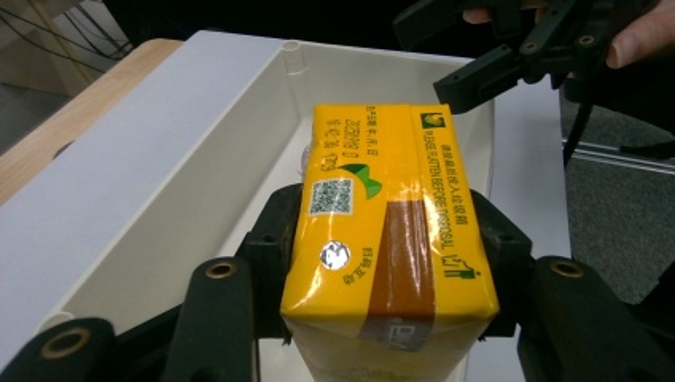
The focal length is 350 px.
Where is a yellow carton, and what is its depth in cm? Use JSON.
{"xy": [390, 306], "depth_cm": 6.8}
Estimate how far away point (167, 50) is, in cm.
51.7
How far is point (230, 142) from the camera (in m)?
0.272
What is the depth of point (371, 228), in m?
0.078
